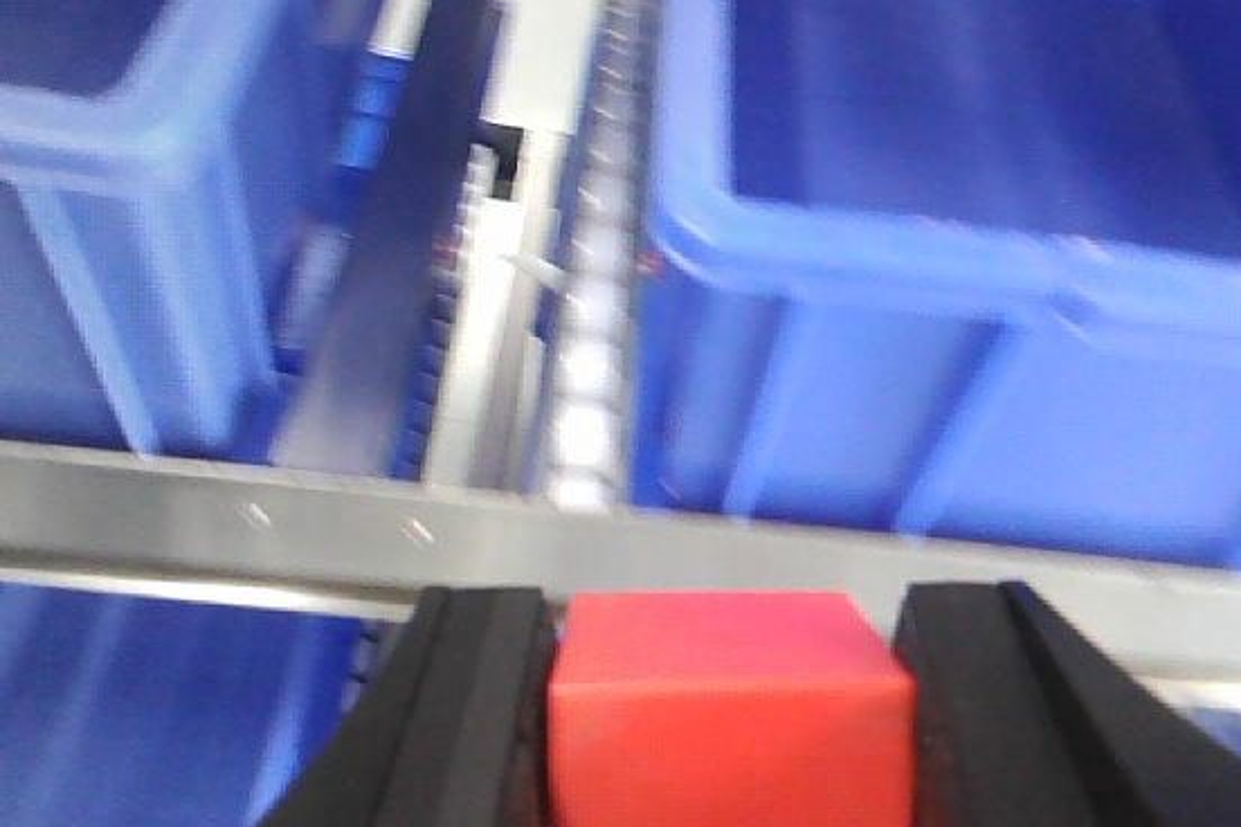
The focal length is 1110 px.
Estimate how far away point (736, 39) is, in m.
0.658
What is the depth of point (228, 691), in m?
0.810
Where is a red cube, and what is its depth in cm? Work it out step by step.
Pixel: (731, 760)
Opposite edges: (551, 764), (911, 764)
Span in pixels = 911 - 551 = 360 px
Physical span ≈ 3.3 cm
Depth = focal length * physical span / span in pixels = 1110 * 3.3 / 360 = 10.2 cm
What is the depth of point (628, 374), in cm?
46.3
